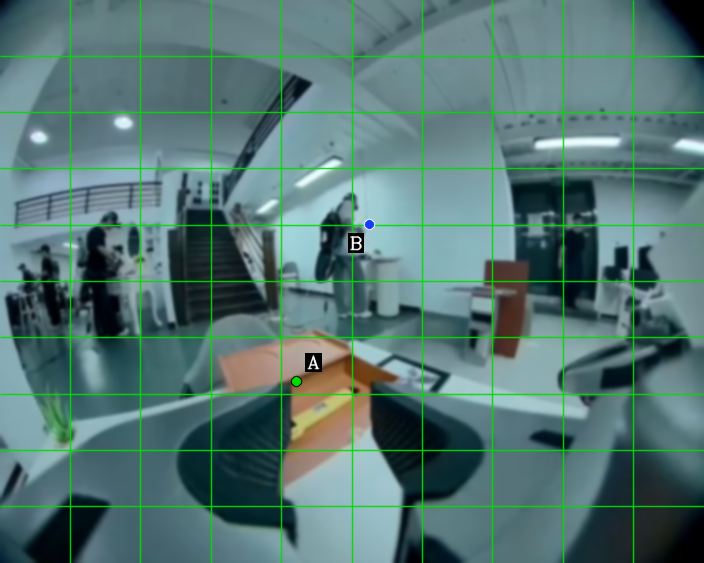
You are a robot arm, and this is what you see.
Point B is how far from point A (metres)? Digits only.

2.95

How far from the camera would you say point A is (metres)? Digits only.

0.31

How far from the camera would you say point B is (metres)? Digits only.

3.02

